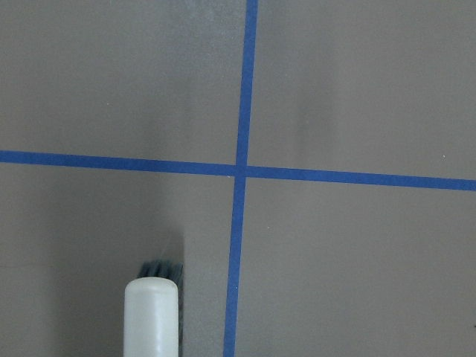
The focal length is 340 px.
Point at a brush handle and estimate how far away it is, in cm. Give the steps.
Location: (151, 304)
Edge pixels: (124, 317), (178, 317)
Span in the image = 178 - 124 = 54 px
Real span: about 3.7 cm
Distance = focal length * real span / span in the image = 340 * 3.7 / 54 = 23.3 cm
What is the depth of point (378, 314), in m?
0.313
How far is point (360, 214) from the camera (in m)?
0.309
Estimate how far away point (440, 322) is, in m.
0.318
